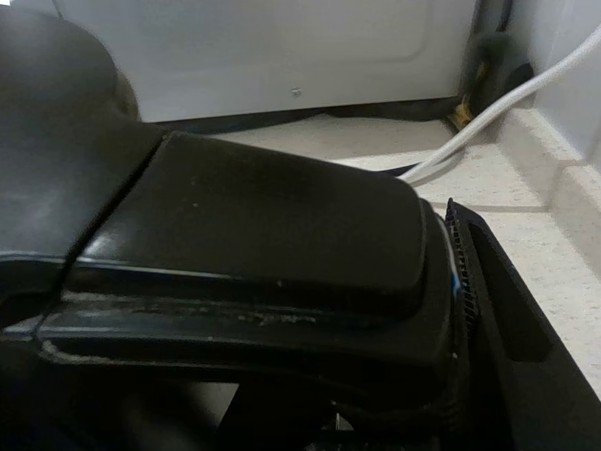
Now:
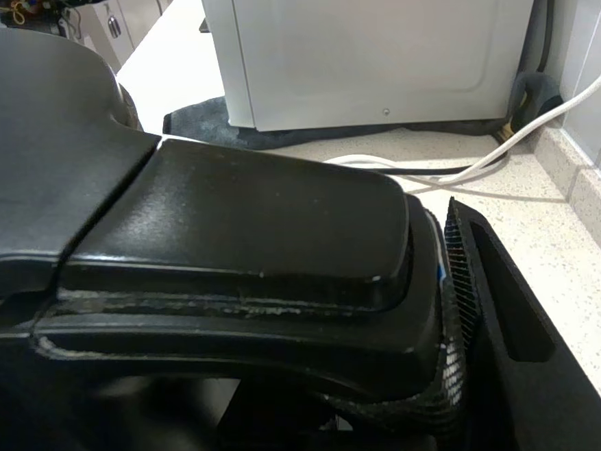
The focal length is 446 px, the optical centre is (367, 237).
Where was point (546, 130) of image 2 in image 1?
[512, 112]
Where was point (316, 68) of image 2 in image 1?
[184, 30]
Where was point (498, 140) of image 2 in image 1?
[449, 126]
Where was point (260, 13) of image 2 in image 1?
out of view
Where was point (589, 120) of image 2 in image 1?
[571, 96]
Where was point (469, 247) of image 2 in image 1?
on the gripper
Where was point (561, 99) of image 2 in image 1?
[531, 68]
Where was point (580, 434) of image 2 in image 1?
on the gripper
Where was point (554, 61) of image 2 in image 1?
[520, 16]
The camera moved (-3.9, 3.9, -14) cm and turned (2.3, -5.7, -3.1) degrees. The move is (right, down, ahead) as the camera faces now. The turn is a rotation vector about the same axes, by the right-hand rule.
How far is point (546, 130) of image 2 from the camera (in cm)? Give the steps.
Match in image 1: (512, 112)
Lens distortion: small
Corrected for the turn = (512, 112) rotated by (-2.3, 5.7, 3.1) degrees = (567, 136)
Shift in x = 567 − 546 = 21 px
Pixels from centre = 567 − 367 = 200 px
Depth = (focal length × move right − pixels from centre × move ahead) ÷ shift = (446 × (-3.9) − 200 × (-14)) ÷ 21 = (-1739.4 − (-2800)) ÷ 21 = 1060.6 ÷ 21 = 50.5 cm
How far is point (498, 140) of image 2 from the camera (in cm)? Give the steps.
Match in image 1: (449, 126)
Lens distortion: small
Corrected for the turn = (449, 126) rotated by (-2.3, 5.7, 3.1) degrees = (500, 148)
Shift in y = 148 − 140 = 8 px, too small to triangulate
Depth ≈ 55.4 cm
